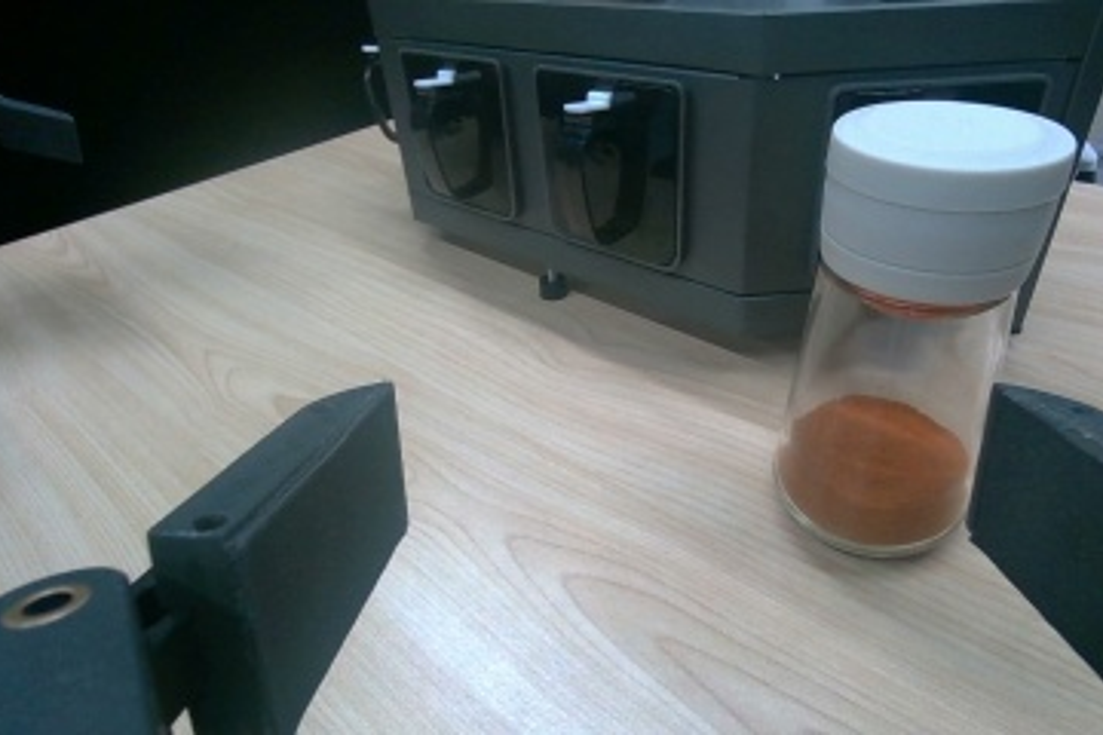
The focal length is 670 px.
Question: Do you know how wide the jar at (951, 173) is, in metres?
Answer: 0.045 metres wide.

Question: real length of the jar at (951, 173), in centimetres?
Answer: 11.9 centimetres or so.

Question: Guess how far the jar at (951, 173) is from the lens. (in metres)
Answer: 0.126 metres, roughly.

